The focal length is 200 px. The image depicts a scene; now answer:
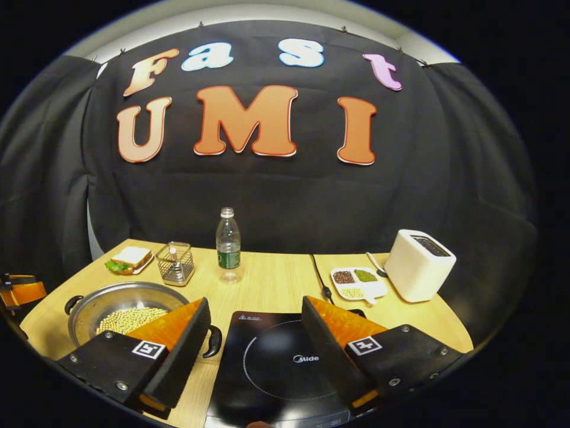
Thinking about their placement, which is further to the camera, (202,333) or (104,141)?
(104,141)

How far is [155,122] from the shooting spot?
1.622 feet

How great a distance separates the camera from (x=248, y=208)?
0.64m

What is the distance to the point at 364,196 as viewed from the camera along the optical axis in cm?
66.5

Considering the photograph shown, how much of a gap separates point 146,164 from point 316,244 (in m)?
0.72

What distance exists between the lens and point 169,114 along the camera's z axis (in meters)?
0.49

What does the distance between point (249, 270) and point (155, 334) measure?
46.2 cm

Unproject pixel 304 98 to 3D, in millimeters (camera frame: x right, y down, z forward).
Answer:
(86, -445, 543)

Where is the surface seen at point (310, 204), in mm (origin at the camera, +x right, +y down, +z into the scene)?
(90, -36, 657)

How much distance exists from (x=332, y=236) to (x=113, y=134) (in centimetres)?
100.5

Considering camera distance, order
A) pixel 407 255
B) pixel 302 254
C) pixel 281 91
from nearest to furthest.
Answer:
pixel 407 255, pixel 281 91, pixel 302 254

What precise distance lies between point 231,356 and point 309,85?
33.19 inches

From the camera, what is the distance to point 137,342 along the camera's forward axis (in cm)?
5.1

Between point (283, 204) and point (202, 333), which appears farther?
point (283, 204)

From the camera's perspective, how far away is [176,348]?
2.45 inches

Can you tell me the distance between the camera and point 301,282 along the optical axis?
0.48 metres

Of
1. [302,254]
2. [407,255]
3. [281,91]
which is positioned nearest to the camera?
[407,255]

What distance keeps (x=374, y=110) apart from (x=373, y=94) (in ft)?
0.30

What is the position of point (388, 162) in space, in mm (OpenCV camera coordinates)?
(405, -221, 633)

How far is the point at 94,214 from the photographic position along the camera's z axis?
516 mm

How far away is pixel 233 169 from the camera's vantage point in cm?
59.0

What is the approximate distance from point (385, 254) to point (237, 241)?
22.02 inches
